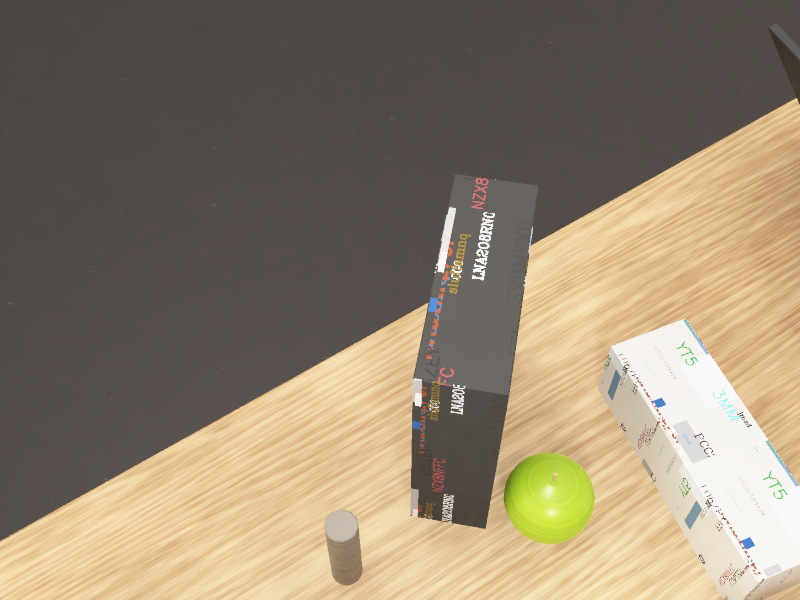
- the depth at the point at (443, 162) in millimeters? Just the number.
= 1916
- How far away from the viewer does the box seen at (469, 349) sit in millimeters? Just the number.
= 624
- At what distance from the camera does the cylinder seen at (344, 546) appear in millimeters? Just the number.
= 691
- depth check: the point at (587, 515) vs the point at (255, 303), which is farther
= point at (255, 303)
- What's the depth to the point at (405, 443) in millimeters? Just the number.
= 822
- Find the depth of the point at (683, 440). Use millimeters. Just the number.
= 747
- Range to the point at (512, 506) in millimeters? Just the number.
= 746
